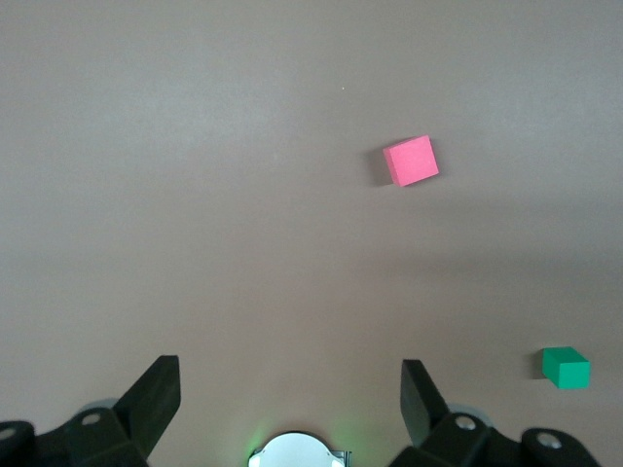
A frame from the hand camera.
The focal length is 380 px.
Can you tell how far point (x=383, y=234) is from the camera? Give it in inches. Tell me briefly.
In camera coordinates, point (x=383, y=234) has a depth of 25.1 inches.

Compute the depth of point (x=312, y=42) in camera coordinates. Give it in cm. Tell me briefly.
The camera sees point (x=312, y=42) at a depth of 57.4 centimeters.

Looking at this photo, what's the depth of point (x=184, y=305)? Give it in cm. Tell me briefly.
Point (x=184, y=305) sits 68.2 centimeters from the camera.

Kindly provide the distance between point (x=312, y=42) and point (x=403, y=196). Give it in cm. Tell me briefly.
The direct distance between point (x=312, y=42) and point (x=403, y=196) works out to 27.9 centimeters.

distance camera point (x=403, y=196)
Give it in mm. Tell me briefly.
Point (x=403, y=196) appears at a camera distance of 622 millimeters.

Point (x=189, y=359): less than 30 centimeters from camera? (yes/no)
No.

